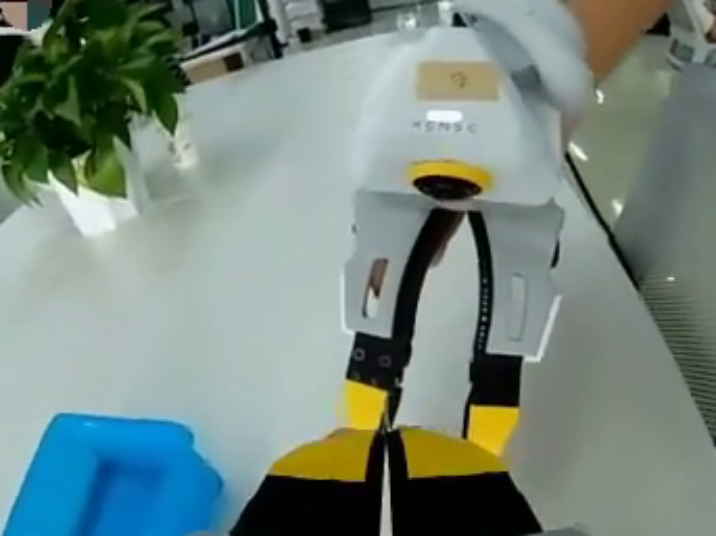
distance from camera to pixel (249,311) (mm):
361
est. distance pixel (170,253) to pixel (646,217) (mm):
480
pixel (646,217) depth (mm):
285
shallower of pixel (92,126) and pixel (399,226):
pixel (399,226)
